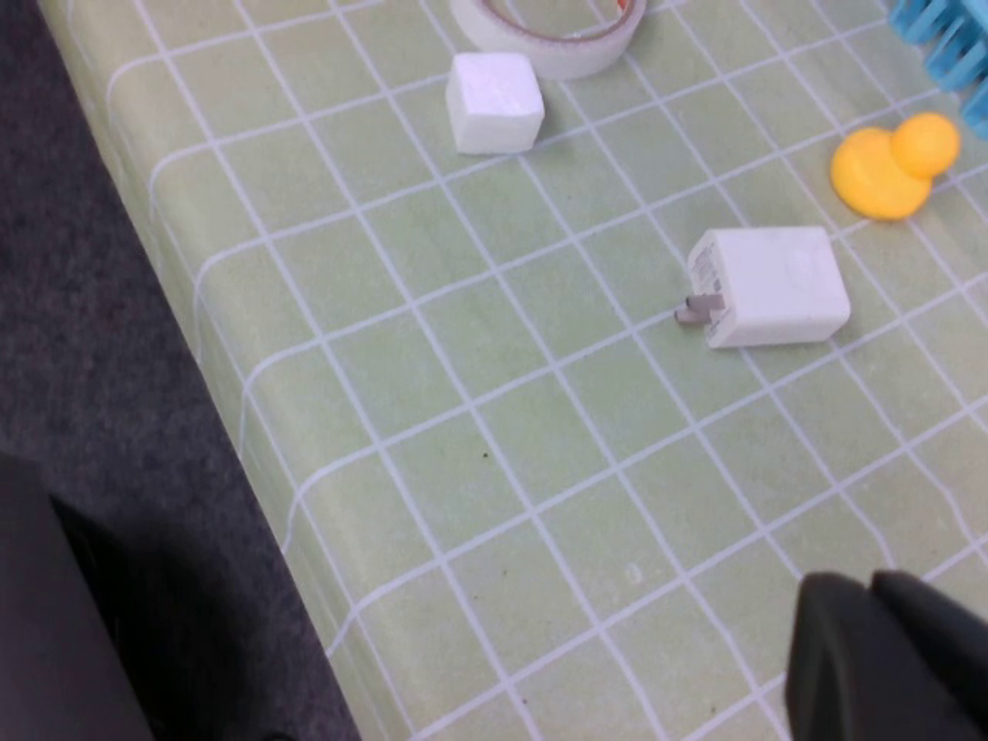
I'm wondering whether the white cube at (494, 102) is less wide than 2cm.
no
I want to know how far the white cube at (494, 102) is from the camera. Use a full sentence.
The camera is separated from the white cube at (494, 102) by 38.0cm.
